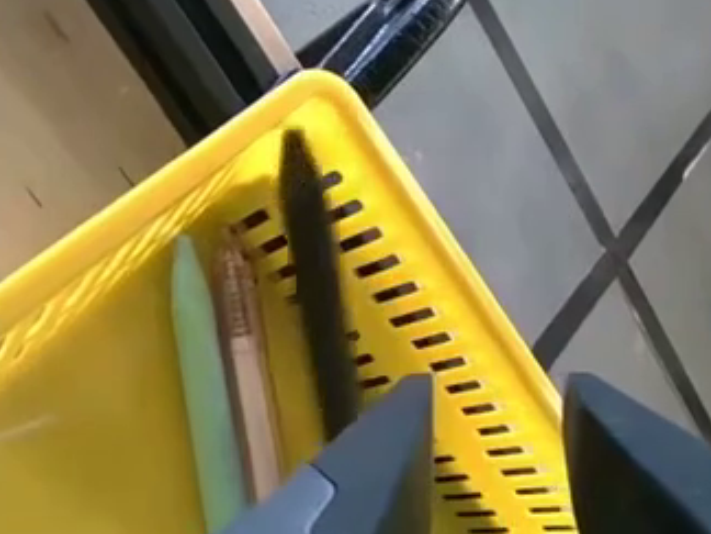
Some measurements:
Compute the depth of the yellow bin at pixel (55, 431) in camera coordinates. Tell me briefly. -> It's 0.150 metres away.
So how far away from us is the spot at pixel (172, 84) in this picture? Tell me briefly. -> 0.177 metres or so.
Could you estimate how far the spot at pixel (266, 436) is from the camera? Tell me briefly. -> 0.173 metres.
